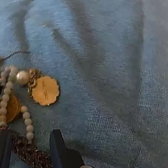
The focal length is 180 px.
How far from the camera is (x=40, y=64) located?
16.5 cm

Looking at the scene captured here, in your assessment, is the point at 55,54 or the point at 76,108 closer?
the point at 76,108

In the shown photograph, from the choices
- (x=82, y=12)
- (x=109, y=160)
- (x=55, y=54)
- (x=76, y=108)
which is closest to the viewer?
(x=109, y=160)

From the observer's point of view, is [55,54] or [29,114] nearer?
[29,114]

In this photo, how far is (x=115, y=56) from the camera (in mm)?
166

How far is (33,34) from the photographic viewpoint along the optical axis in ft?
0.607

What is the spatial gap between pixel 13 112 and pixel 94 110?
6.5 cm

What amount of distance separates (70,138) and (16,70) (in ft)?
0.252

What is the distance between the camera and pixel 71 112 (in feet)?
0.462

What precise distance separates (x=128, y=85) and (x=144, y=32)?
0.065 metres

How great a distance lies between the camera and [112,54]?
16.6 cm

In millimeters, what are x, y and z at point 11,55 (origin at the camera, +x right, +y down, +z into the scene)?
(-73, -30, 173)

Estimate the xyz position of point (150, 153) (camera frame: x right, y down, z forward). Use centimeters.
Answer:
(5.2, 4.9, 12.2)

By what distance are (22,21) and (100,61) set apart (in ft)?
0.348

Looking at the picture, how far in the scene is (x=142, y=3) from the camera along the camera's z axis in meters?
0.199

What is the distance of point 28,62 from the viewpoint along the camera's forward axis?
6.58 inches

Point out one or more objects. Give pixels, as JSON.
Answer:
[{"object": "dark glittery strand", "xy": [32, 154]}]

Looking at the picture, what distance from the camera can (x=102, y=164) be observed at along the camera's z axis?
12.0 centimetres
